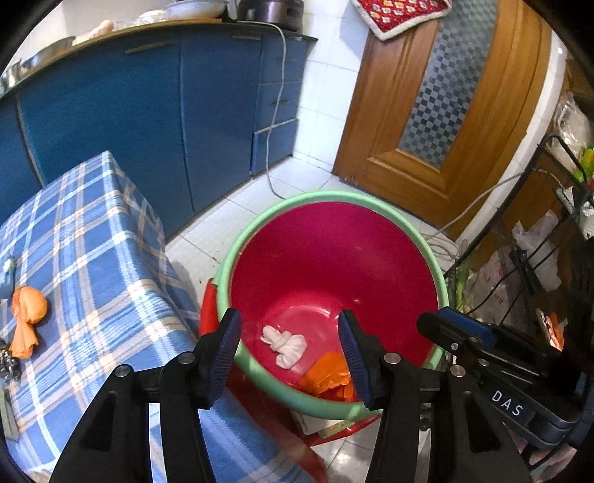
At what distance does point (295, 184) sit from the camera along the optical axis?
1.20 meters

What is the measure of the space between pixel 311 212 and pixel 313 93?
111.2 cm

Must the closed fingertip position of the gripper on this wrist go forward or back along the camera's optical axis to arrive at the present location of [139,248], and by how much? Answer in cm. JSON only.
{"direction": "forward", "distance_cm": 4.6}

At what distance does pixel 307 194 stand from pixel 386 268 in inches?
6.15

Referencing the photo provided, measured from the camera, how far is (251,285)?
0.29m

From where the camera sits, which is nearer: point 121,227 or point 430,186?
point 121,227

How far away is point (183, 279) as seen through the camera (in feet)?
2.51

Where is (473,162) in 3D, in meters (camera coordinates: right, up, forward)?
(0.884, 0.448, 0.790)

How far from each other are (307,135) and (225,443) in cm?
140.9

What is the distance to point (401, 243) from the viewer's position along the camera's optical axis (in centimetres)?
27.4

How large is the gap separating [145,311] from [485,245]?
2.406ft

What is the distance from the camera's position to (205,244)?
34.40 inches

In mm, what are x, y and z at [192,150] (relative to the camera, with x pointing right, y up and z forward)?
(-352, 366, 699)

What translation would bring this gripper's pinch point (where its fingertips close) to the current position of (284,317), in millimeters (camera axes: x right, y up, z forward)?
(-14, -85, 294)

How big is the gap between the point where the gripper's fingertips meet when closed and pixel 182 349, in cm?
7.6

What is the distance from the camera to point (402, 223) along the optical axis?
0.855 ft

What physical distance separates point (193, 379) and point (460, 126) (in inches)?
48.70

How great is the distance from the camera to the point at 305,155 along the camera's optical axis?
1339 millimetres

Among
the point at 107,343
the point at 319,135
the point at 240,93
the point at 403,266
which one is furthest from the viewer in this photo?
the point at 319,135

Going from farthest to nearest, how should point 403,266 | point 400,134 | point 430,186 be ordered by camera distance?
point 430,186 > point 400,134 > point 403,266

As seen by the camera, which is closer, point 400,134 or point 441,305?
point 441,305

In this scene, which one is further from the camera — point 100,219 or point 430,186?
point 430,186

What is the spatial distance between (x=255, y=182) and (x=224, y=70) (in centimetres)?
63.8

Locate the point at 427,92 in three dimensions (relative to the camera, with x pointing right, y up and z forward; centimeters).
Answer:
(61.5, 73.0, 70.5)

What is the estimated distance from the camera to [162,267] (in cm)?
30.6

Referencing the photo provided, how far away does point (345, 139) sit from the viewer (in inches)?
42.75

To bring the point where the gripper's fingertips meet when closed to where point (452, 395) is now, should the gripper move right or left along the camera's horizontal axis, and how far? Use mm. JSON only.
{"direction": "right", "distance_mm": 52}
